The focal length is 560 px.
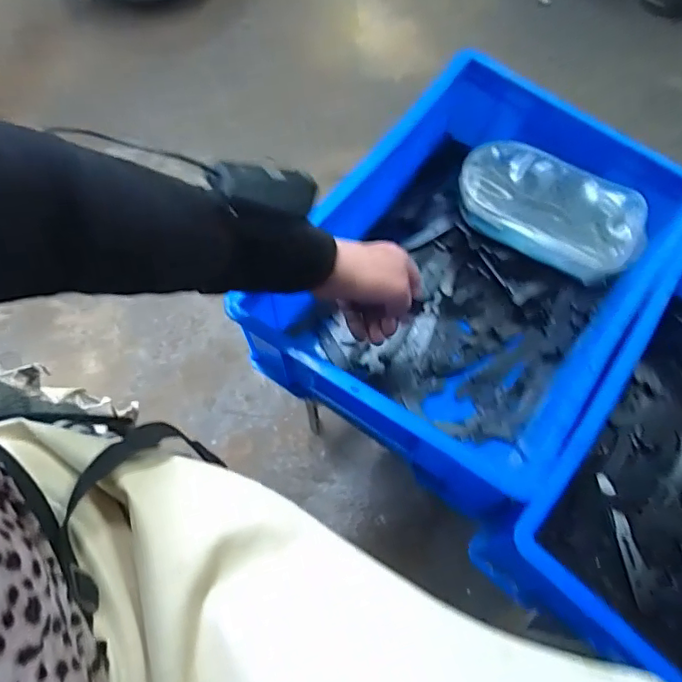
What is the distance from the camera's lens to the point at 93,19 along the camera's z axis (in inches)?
75.29

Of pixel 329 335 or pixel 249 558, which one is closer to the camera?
pixel 249 558

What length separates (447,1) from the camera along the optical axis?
178.3 centimetres

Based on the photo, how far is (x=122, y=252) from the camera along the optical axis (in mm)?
335

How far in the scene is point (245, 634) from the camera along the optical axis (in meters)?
0.327

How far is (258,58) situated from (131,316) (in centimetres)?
104.1

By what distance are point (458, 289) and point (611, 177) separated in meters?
0.206

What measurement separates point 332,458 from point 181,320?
1.606 feet

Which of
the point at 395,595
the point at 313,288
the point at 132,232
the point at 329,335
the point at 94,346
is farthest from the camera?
the point at 94,346

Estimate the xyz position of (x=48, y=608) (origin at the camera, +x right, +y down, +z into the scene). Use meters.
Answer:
(-0.100, 0.091, 0.192)

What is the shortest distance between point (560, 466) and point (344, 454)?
80.1 centimetres

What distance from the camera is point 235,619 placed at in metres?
0.329

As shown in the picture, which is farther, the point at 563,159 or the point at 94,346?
the point at 94,346

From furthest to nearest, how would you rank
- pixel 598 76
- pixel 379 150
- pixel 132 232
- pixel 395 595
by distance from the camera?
pixel 598 76 > pixel 379 150 > pixel 395 595 > pixel 132 232

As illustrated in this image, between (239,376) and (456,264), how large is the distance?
0.757 meters

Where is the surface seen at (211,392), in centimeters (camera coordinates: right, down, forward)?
(-29.6, 11.8, 128.1)

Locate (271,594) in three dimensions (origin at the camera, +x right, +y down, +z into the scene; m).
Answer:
(-0.043, 0.157, 0.347)

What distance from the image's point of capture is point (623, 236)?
23.17 inches

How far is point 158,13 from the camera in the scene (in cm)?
184.9

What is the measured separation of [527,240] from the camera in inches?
23.82

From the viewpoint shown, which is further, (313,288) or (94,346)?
(94,346)

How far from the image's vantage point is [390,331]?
0.525 m

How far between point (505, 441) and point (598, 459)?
97 millimetres
